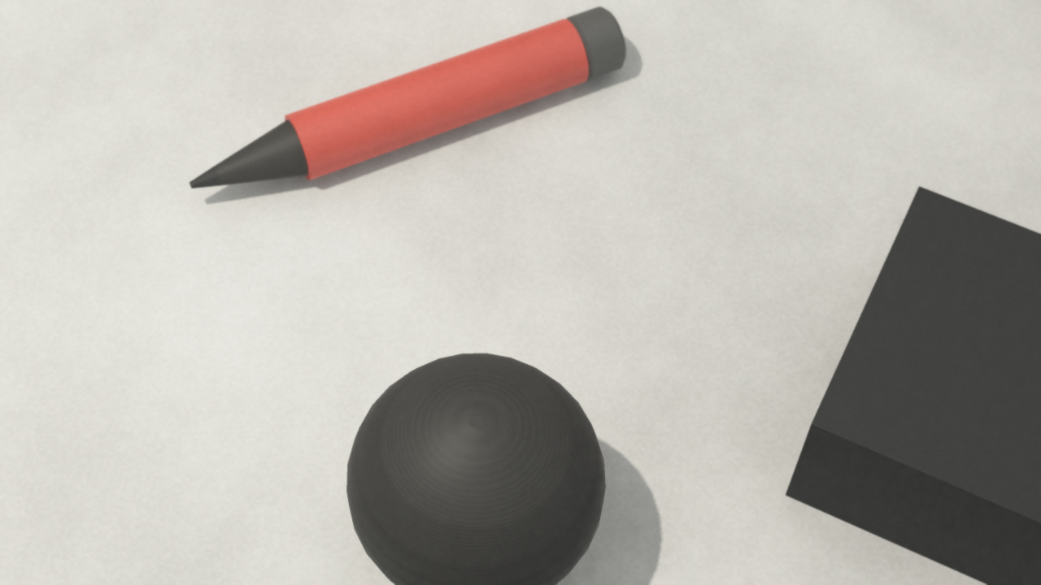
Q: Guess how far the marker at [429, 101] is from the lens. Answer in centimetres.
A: 30.9 centimeters
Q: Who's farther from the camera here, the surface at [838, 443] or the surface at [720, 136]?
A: the surface at [720, 136]
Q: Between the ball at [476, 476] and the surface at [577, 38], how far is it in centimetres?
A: 10.9 centimeters
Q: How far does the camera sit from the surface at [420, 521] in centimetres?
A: 24.0 centimeters
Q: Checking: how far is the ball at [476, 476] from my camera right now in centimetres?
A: 23.9 centimeters
